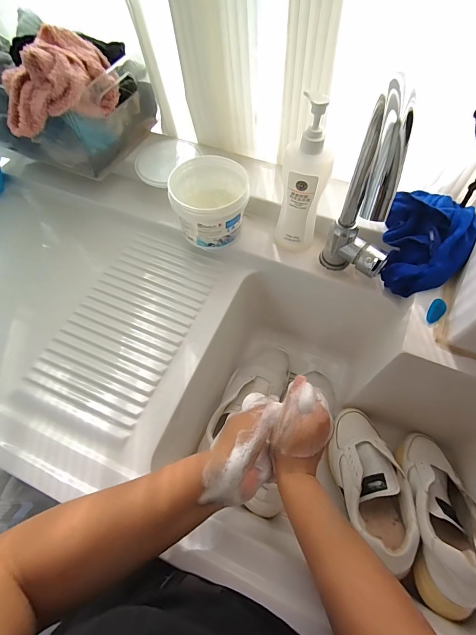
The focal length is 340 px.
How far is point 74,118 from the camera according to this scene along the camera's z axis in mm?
534

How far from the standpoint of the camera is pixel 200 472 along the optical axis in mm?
329

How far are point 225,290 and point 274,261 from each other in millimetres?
95

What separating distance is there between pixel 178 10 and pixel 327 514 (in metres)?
0.635

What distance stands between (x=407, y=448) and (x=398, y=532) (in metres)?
0.129

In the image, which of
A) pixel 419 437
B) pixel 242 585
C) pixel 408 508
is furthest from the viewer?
pixel 419 437

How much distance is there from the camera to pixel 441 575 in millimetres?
394

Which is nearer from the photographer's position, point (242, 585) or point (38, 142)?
point (242, 585)

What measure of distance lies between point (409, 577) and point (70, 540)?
16.65 inches

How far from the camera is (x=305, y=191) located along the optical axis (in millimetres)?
469

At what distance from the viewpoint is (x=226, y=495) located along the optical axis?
331 millimetres

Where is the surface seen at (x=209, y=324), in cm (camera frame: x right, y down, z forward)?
(-4.4, 1.0, 52.7)

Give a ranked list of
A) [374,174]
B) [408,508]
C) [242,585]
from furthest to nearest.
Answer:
[408,508] > [242,585] > [374,174]

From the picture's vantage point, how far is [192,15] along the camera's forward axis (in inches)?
18.07

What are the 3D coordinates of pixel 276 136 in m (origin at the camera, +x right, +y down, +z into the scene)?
(0.067, -0.314, 0.587)

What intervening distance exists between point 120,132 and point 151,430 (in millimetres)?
519

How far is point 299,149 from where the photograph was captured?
438 mm

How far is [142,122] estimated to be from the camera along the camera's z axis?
65.0 cm

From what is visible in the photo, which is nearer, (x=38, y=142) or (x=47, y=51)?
(x=47, y=51)

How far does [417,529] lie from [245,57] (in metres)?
0.677

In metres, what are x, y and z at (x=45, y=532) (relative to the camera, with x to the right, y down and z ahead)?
(-0.155, 0.172, 0.272)

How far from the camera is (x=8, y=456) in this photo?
415 millimetres
